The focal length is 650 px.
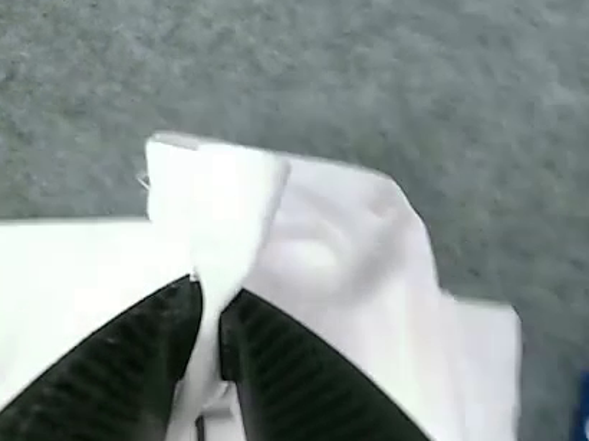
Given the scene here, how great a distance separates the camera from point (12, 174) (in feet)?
0.65

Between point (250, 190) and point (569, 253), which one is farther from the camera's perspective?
point (569, 253)

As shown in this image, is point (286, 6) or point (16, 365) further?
point (286, 6)

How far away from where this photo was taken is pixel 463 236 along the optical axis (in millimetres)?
210

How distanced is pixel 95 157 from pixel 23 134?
2.3 centimetres

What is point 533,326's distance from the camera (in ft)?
0.69

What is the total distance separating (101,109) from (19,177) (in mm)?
33

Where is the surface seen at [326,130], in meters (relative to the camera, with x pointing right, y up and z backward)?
(0.010, 0.029, -0.207)

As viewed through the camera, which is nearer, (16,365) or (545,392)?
(16,365)

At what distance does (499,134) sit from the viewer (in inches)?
8.40

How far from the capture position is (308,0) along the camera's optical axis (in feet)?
0.68

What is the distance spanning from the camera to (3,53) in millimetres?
198

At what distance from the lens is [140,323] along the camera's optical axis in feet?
0.37

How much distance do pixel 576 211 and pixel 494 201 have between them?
26 mm

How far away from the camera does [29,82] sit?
0.20 meters

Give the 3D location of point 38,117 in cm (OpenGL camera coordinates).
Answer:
(-8.0, 3.2, -19.9)

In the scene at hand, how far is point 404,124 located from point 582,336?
0.284 feet
